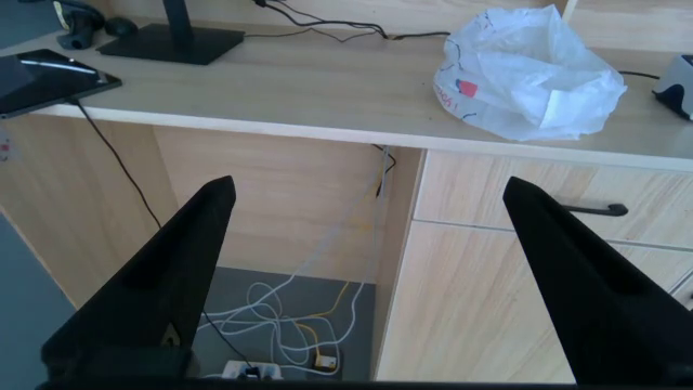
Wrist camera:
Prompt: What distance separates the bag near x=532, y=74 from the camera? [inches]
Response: 16 in

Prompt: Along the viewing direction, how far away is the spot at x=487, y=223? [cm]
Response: 55 cm

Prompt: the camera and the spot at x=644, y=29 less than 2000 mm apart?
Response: yes

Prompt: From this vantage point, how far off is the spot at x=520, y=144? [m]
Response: 0.45 m

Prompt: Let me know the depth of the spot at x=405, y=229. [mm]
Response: 586 mm

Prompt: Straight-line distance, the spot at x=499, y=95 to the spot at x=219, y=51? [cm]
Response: 51 cm

